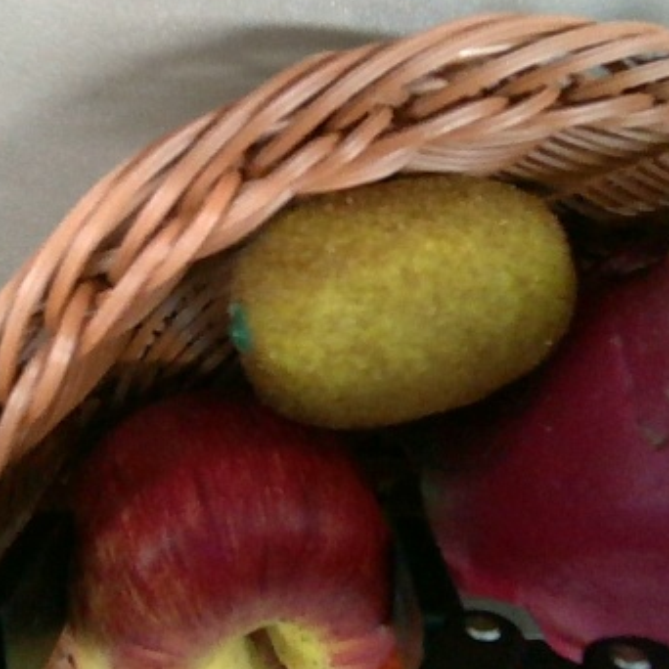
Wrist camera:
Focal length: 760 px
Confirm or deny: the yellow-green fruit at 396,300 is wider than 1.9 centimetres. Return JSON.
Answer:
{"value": true}
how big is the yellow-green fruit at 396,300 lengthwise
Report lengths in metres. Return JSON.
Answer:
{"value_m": 0.064}
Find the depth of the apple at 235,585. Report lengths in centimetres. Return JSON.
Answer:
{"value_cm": 13.3}
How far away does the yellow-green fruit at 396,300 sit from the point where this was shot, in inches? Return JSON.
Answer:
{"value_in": 5.0}
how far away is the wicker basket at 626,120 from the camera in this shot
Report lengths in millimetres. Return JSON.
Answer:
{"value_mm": 129}
